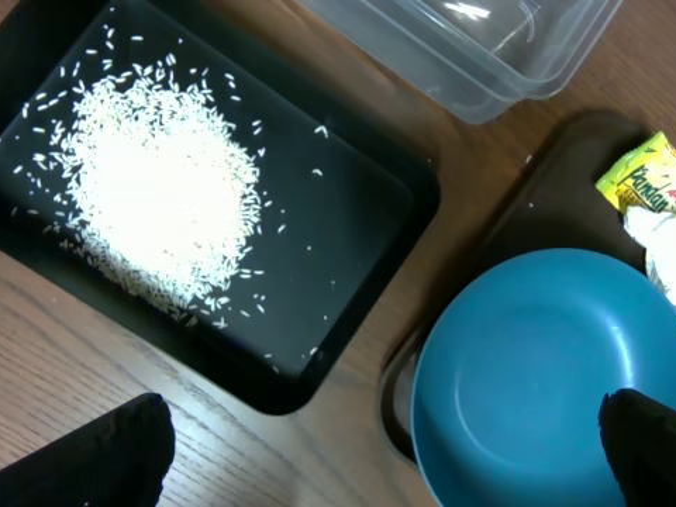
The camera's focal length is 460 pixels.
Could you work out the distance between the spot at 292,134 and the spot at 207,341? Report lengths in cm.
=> 15.3
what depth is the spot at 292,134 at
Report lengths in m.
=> 0.325
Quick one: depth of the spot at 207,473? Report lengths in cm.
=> 32.0
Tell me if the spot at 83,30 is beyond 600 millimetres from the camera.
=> nope
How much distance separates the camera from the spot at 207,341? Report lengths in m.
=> 0.318
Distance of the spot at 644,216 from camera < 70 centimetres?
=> yep
